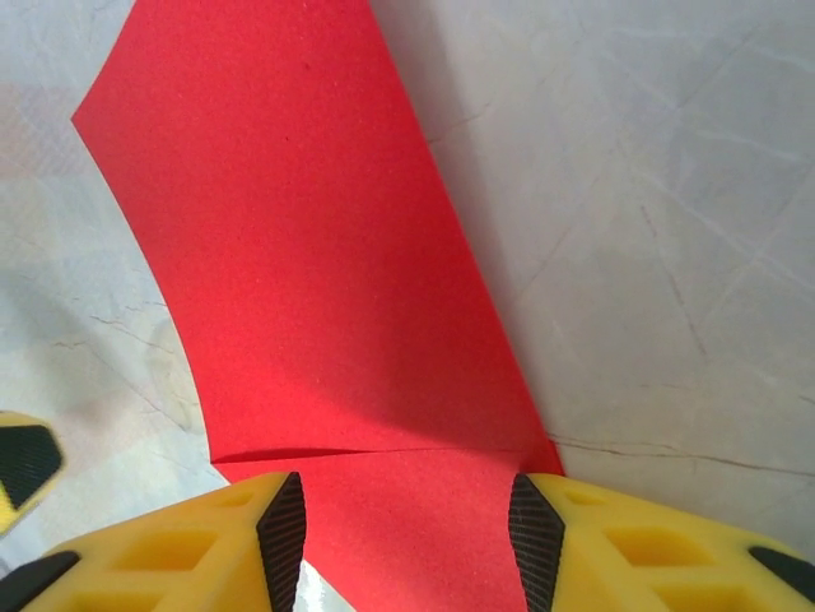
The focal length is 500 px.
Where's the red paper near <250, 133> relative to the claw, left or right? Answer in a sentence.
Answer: For the red paper near <250, 133>, it's left.
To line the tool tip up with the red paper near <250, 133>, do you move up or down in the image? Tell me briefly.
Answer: Up, in its own frame.
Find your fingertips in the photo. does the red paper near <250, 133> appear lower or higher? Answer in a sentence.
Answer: In the photo, the red paper near <250, 133> appears higher than the fingertips.
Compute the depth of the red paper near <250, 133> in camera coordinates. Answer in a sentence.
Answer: Its depth is about 3.9 inches.
